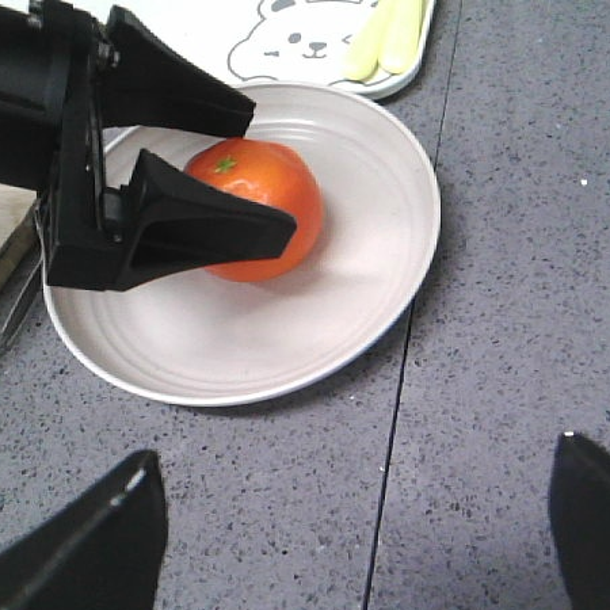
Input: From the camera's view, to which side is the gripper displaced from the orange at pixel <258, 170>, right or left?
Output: Right
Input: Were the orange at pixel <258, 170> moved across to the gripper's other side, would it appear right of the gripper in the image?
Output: Yes
